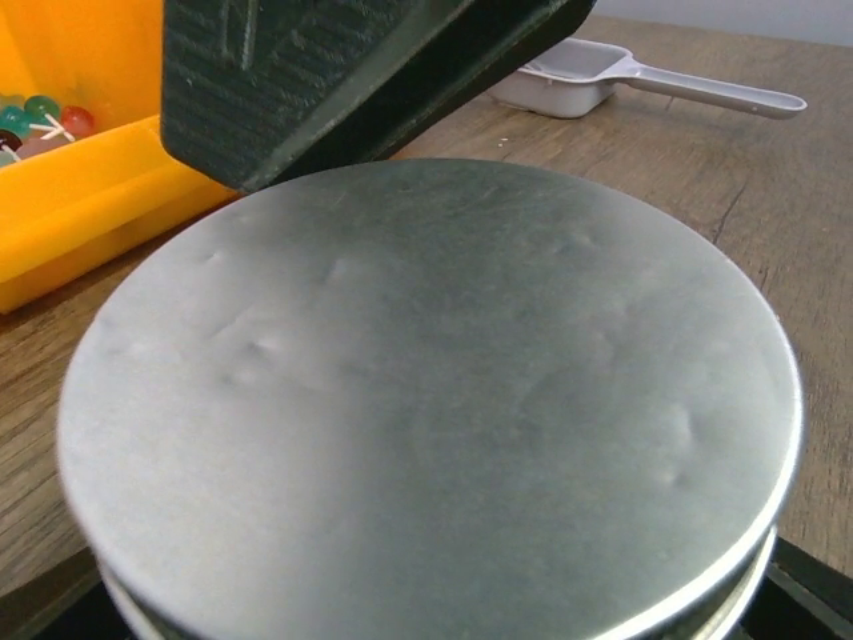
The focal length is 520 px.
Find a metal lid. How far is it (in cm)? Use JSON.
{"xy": [413, 399], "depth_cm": 5.0}
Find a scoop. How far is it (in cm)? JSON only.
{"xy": [564, 83], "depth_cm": 28.6}
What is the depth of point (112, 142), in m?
0.17
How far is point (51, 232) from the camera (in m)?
0.15
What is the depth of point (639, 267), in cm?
6.7
